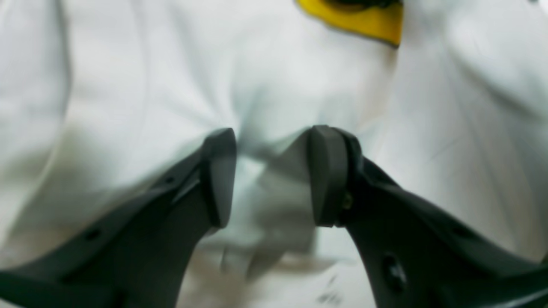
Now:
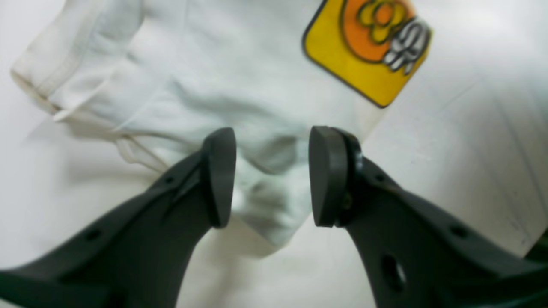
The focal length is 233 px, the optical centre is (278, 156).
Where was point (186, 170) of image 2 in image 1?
on the gripper
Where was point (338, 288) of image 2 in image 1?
out of view
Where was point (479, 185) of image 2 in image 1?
hidden
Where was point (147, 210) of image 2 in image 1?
on the gripper
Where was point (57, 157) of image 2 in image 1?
out of view
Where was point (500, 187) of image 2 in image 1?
hidden
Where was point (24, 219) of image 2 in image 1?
out of view
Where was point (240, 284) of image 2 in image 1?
out of view
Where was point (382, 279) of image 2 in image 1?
on the gripper
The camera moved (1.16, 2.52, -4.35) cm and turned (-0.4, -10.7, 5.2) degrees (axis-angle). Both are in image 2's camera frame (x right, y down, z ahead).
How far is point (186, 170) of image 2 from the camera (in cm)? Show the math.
In image 1: it moves with the camera, so can't triangulate
Depth ≈ 8.6 cm
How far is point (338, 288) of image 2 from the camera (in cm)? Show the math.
In image 1: out of view, so can't triangulate
Depth ≈ 17.9 cm
